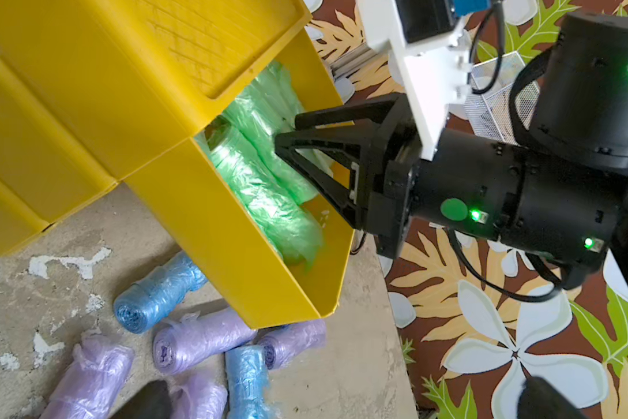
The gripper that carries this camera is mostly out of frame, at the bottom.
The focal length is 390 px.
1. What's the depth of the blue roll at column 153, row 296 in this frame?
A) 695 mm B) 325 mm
B) 325 mm
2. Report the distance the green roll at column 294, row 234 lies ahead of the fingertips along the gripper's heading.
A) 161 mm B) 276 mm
A) 161 mm
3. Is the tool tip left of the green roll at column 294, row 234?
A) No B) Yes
A) No
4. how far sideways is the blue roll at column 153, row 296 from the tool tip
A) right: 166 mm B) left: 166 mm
B) left: 166 mm
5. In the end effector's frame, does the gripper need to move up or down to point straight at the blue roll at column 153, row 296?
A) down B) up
A) down
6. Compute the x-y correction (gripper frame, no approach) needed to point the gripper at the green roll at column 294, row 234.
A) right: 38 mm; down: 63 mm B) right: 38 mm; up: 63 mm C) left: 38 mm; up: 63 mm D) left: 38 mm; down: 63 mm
D) left: 38 mm; down: 63 mm
